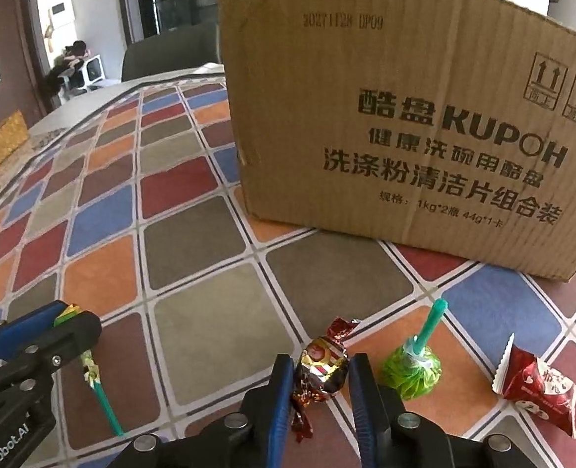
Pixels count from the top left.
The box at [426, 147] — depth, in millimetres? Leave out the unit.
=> 128
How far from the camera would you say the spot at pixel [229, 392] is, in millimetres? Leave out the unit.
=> 125
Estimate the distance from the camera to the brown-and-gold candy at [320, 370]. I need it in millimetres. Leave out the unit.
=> 104
